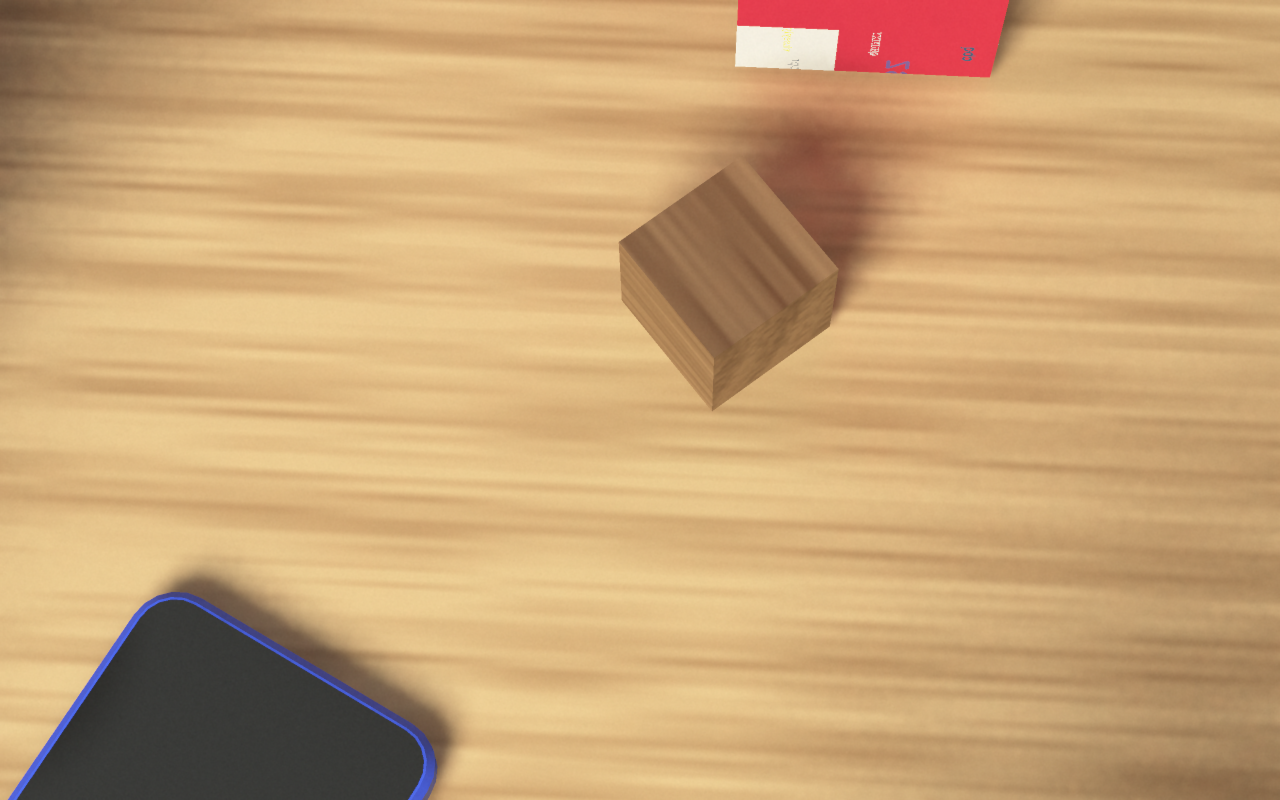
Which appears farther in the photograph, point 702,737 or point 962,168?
point 962,168

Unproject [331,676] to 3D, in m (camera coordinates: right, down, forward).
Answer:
(-0.061, 0.055, 0.514)

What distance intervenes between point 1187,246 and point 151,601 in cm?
22.7

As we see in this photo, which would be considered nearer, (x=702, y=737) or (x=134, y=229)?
(x=702, y=737)

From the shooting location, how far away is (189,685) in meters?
0.512

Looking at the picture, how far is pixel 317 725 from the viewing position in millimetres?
509

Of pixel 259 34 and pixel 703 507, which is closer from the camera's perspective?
pixel 703 507

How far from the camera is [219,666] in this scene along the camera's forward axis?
514 millimetres

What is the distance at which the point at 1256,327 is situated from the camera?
0.544 metres

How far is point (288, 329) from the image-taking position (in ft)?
1.793

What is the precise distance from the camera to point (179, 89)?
1.857 ft

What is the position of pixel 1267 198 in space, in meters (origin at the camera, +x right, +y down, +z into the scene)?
(0.134, -0.043, 0.554)

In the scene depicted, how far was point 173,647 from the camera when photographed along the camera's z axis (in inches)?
20.28

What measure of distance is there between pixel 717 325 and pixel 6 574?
0.504 ft

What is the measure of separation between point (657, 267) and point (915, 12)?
0.079 meters

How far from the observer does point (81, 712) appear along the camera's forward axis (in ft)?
1.676
